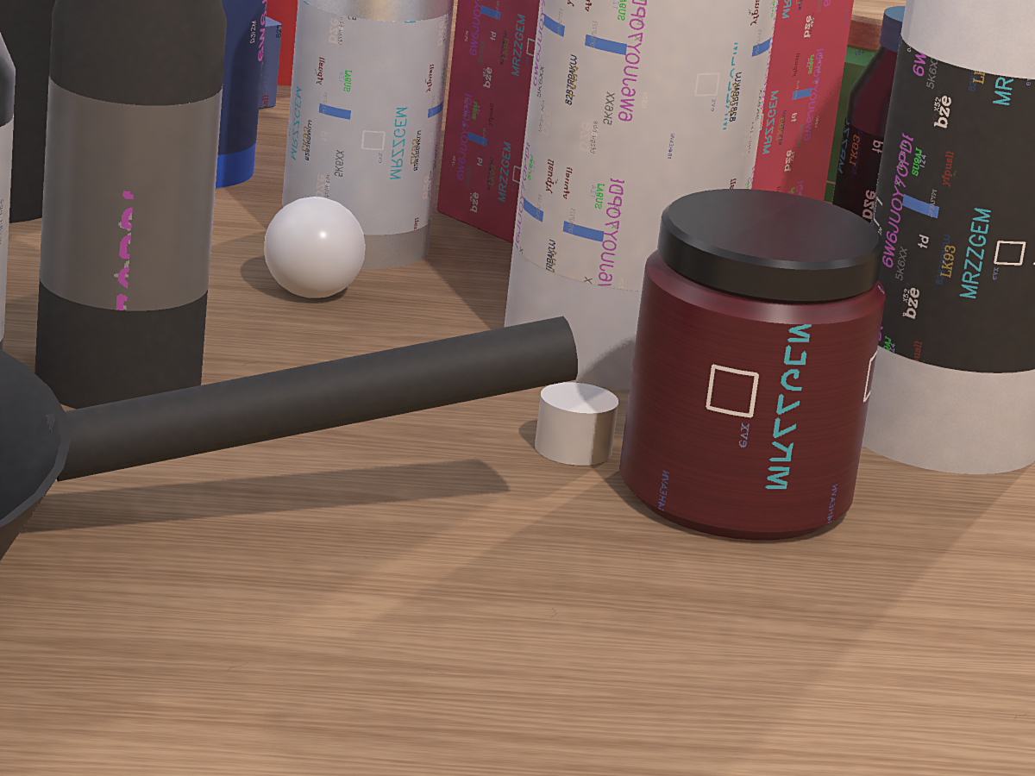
Okay, how far behind the cap at <576, 423> does the point at <856, 40> sit (cm)? A rough figure will do.
Along the optical axis, the point at <856, 40> lies beyond the cap at <576, 423> by 25cm.
Work out how far the point at <548, 99> is from the camera's viewpoint. In cm, please. A rough figure will do.
The point at <548, 99> is at a depth of 114cm.
Range to the ball at <314, 247> (cm)? A rough figure will do.
The z-distance from the camera to the ball at <314, 247> is 119cm.
Quick one: depth of the jar at <753, 364> (cm)? A rough figure will do.
Relative to the camera, the jar at <753, 364> sits at a depth of 101cm.
depth from camera for the point at <468, 222>
In cm, please. A rough figure will do.
Relative to the camera, the point at <468, 222> sits at a depth of 131cm.
Find the depth of the point at <34, 266>. In cm, please. A rough figure will do.
The range from the camera to the point at <34, 266> is 121cm.
